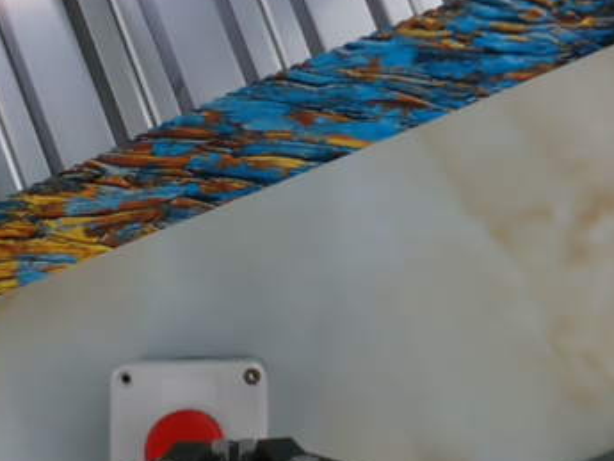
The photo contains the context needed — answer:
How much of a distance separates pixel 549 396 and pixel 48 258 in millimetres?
281

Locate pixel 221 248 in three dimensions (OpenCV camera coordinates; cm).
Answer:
(-4.7, 1.0, 44.1)

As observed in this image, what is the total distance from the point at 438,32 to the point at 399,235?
11.6 cm

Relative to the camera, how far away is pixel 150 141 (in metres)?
0.444

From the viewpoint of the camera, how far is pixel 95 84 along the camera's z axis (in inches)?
17.65

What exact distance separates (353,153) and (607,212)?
14.3cm

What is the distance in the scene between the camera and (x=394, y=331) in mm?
442

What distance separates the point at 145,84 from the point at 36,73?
2.43 inches

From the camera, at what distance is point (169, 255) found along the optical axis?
17.24 inches

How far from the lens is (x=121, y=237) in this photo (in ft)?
1.434

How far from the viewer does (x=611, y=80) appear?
1.534 ft

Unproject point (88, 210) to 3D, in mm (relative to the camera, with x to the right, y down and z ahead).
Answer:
(-121, -11, 437)

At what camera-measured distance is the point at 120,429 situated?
14.11 inches

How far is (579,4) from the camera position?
1.533 feet

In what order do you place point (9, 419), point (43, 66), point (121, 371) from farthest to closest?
1. point (43, 66)
2. point (9, 419)
3. point (121, 371)

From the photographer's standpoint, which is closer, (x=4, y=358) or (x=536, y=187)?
(x=4, y=358)

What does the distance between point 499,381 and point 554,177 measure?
11.7cm

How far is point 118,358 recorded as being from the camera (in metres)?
0.429

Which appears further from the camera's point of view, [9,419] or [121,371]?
[9,419]

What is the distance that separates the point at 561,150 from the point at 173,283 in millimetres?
227

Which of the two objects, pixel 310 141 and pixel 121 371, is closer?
pixel 121 371

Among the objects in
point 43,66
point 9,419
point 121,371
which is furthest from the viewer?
point 43,66

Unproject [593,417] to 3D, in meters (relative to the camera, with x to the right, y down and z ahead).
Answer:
(0.153, 0.100, 0.445)
